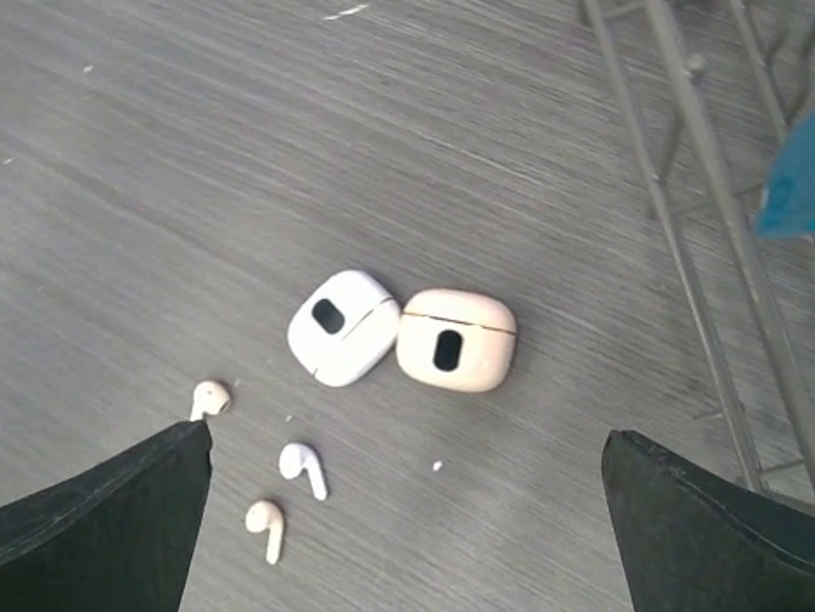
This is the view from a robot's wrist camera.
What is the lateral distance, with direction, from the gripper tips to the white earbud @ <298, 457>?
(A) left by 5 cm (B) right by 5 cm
(A) left by 5 cm
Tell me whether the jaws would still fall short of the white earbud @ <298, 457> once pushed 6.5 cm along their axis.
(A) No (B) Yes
(B) Yes
